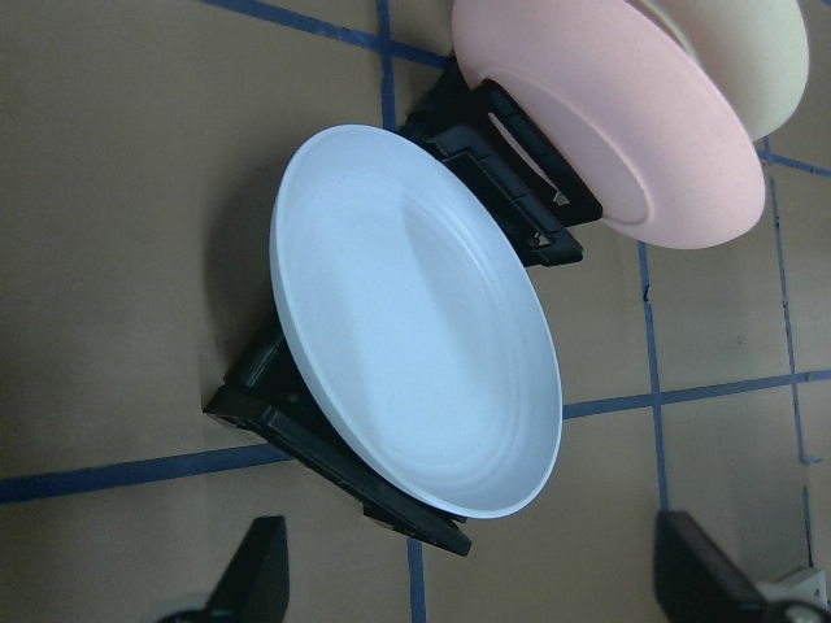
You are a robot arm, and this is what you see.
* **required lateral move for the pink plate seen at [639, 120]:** Right
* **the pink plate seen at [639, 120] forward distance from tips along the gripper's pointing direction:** 11.6 cm
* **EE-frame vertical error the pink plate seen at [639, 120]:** Up by 12.9 cm
